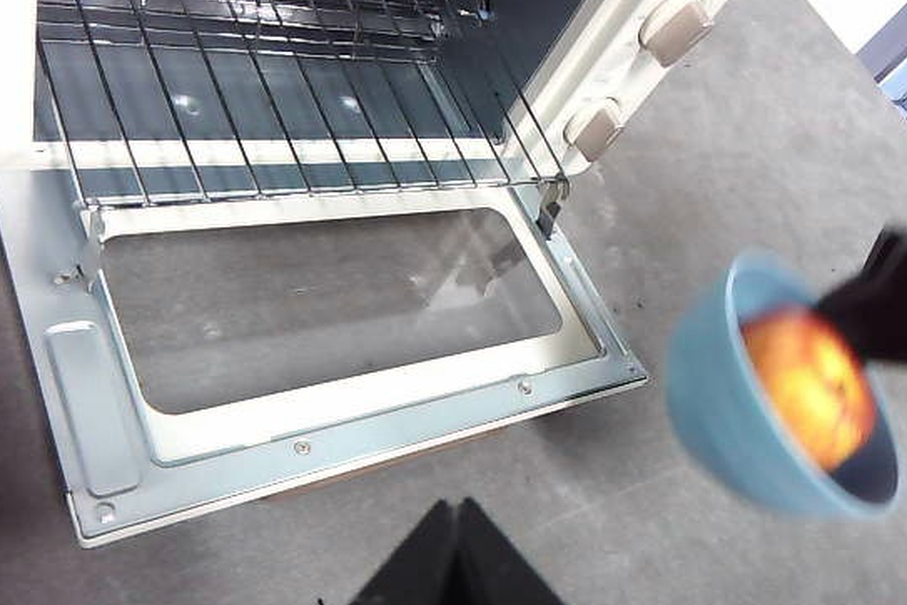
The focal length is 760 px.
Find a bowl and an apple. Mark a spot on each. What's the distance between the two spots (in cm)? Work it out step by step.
Bowl: at (729, 427), depth ≈ 31.4 cm
Apple: at (809, 370), depth ≈ 33.6 cm
Offset across the image ≈ 4.8 cm
Depth offset = 33.6 − 31.4 = 2.2 cm
Distance = √(offset across the image² + depth offset²) = √(4.8² + 2.2²) = 5.3 cm
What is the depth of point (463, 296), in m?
0.46
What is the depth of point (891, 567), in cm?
50.3
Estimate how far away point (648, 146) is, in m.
0.65
